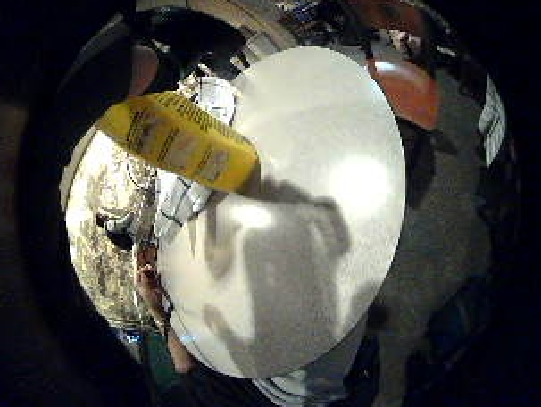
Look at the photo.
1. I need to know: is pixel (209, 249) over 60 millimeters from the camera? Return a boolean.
true
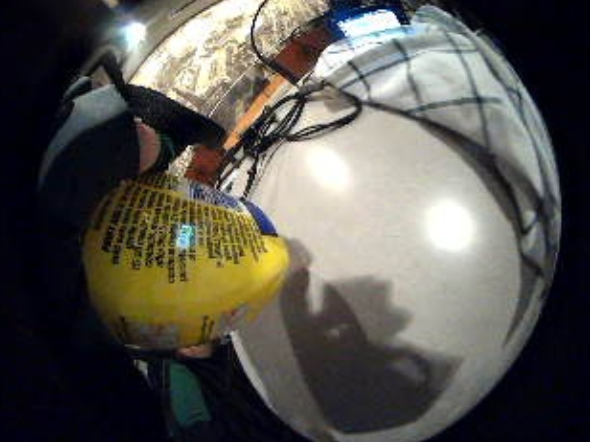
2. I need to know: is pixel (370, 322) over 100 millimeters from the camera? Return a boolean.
false
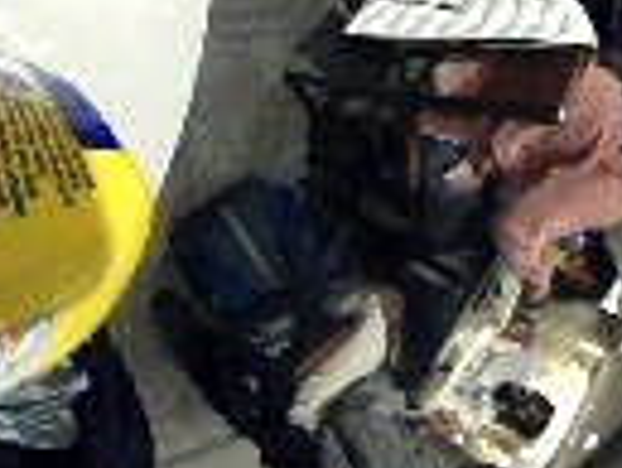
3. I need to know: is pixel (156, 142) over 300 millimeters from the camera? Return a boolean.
false
